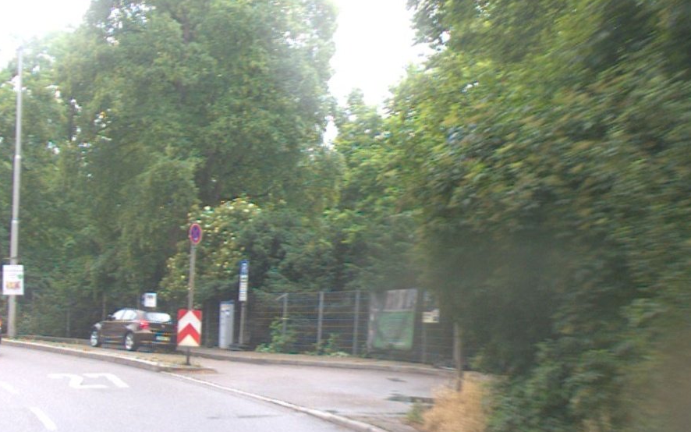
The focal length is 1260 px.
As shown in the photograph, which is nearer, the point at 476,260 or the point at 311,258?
the point at 476,260

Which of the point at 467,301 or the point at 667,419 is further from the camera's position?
the point at 467,301

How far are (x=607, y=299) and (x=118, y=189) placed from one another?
42.2m

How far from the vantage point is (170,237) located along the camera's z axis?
57.8 meters

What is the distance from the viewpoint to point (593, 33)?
13.2 m

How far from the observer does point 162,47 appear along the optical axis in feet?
162

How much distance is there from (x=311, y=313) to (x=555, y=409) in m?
30.6

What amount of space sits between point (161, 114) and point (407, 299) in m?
18.6

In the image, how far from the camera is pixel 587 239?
1183 centimetres

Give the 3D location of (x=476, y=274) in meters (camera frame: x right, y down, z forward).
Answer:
(1.35, 0.57, 13.02)

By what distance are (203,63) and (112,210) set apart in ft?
23.8

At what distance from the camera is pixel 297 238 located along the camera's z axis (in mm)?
45601

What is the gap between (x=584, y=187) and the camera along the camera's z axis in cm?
1172

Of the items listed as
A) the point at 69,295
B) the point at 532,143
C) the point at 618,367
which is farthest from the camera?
the point at 69,295

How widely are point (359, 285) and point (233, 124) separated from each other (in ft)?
38.2

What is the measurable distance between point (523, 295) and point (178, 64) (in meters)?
45.6

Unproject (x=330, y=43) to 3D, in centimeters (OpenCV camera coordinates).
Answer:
(-67, -755, 5858)

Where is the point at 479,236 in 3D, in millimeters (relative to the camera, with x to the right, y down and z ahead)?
(1401, 206, 13167)

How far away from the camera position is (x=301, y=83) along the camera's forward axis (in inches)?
2002

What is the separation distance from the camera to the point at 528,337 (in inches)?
509

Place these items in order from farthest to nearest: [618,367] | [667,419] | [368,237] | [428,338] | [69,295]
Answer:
[69,295] → [368,237] → [428,338] → [618,367] → [667,419]

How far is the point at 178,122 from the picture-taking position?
49.5 m
